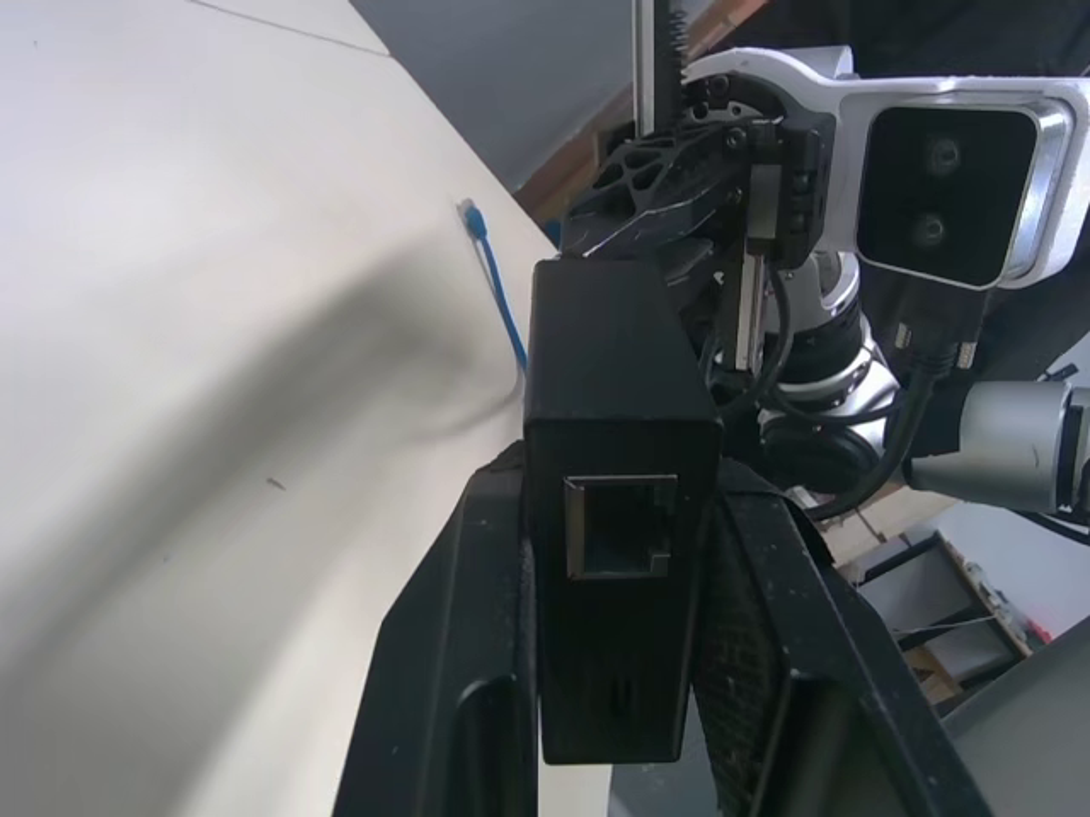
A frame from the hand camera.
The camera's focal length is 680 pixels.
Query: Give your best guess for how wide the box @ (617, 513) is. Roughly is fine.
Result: About 2 centimetres.
